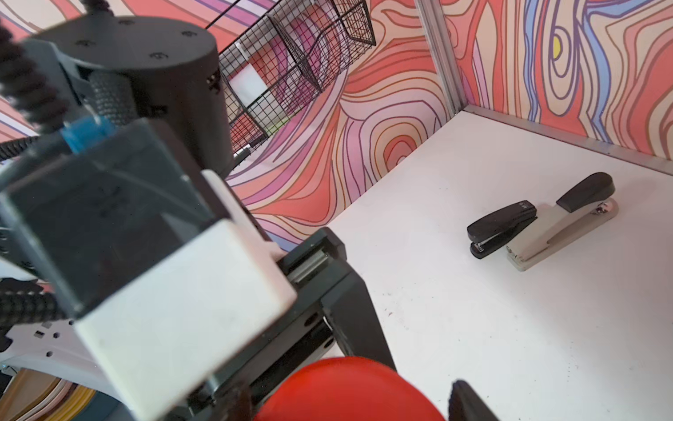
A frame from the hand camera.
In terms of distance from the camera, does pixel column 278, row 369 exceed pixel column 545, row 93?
No.
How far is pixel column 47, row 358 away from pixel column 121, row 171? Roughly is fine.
About 43cm.
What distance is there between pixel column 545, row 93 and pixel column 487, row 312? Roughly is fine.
About 40cm.
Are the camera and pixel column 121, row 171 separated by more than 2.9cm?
Yes.
